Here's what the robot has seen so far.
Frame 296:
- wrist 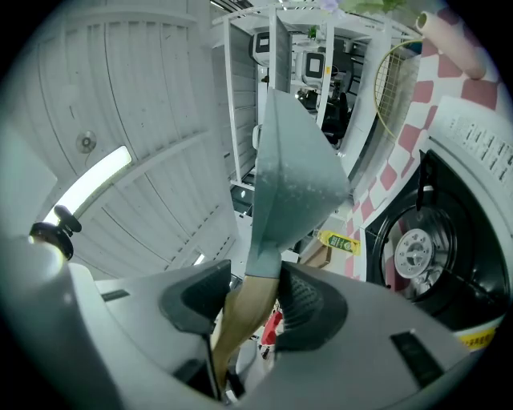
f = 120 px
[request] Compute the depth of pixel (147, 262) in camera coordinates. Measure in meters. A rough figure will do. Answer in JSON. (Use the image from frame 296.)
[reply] {"estimate_m": 1.6}
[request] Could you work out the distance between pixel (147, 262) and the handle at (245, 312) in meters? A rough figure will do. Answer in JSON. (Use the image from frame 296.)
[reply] {"estimate_m": 2.7}
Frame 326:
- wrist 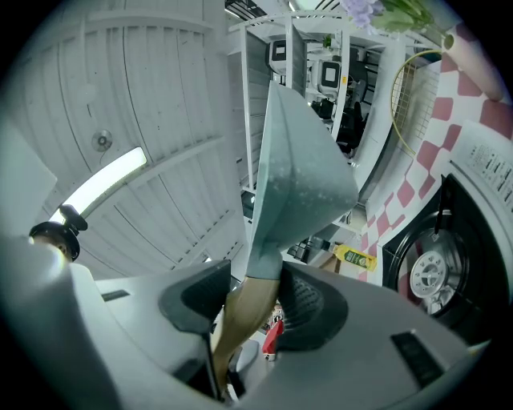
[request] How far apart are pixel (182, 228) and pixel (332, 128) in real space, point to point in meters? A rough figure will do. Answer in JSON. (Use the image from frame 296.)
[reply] {"estimate_m": 3.1}
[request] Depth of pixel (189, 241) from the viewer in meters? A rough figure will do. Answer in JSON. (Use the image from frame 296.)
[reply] {"estimate_m": 2.6}
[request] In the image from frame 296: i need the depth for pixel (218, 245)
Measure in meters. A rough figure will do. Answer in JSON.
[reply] {"estimate_m": 4.2}
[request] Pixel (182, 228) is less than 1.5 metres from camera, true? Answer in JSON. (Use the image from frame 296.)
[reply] {"estimate": false}
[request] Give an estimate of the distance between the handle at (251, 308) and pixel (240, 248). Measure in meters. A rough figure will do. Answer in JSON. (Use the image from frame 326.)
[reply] {"estimate_m": 5.2}
